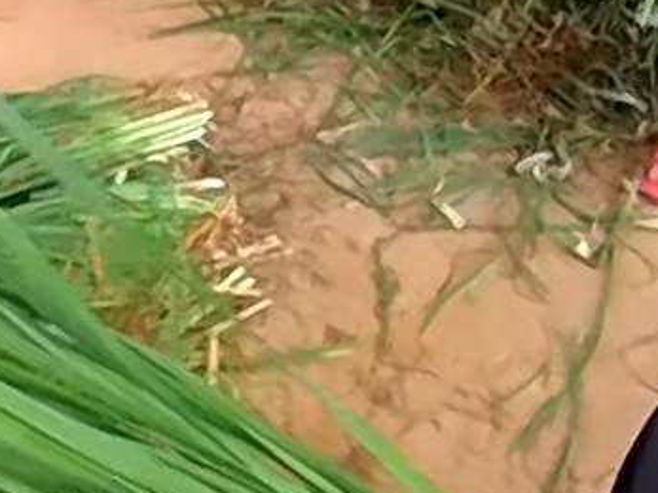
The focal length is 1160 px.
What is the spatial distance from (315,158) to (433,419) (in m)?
0.449

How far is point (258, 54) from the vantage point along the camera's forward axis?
1653 mm

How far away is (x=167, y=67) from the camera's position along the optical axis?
1.710 m

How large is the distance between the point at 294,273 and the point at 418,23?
514 millimetres

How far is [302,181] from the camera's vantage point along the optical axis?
1.436 meters

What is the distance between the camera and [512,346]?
1204 mm

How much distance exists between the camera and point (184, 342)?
1220mm

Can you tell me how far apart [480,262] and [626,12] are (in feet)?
1.703

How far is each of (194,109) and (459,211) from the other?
32.9 cm

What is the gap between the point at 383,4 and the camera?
1.693 m

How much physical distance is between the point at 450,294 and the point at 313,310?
5.87 inches

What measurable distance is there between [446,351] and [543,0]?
663mm

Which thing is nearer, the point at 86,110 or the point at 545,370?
the point at 545,370

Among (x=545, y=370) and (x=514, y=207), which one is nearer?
(x=545, y=370)

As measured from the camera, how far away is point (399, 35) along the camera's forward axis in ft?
5.355

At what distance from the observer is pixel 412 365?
119.4cm

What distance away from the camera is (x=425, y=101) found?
1.532 meters

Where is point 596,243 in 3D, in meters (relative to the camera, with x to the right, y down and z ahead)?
(0.309, -0.003, 1.311)

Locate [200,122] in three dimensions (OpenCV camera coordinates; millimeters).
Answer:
(-141, -138, 1297)

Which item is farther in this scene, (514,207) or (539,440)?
(514,207)

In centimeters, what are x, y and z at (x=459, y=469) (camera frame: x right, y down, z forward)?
(12.5, 21.0, 109.3)
